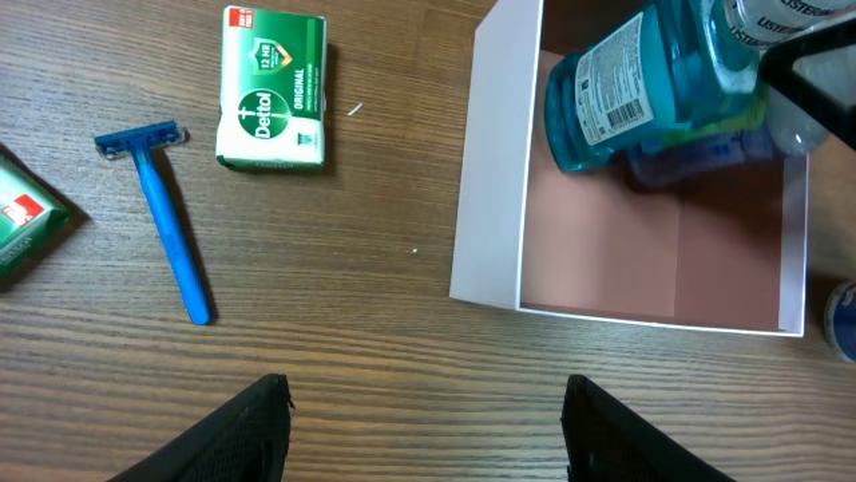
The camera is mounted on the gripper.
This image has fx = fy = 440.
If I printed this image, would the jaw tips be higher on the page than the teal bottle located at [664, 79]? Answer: no
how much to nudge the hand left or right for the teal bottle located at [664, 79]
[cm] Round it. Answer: right: 12 centimetres
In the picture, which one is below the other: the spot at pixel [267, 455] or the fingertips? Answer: the spot at pixel [267, 455]
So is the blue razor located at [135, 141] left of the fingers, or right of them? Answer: left
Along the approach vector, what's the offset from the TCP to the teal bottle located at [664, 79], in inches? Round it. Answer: 6 inches
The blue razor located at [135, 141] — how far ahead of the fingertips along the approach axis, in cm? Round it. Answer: 16 centimetres
